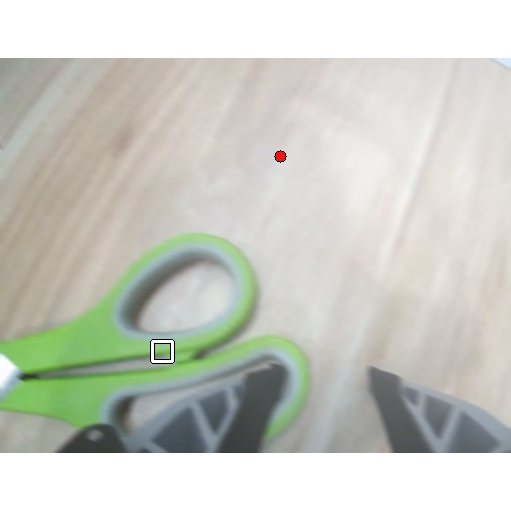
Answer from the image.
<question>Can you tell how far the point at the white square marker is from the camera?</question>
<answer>It's roughly 114 millimeters from the lens.</answer>
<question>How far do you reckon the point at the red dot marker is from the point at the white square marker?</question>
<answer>roughly 90 millimeters</answer>
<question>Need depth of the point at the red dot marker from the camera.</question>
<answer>Approximately 145 millimeters.</answer>
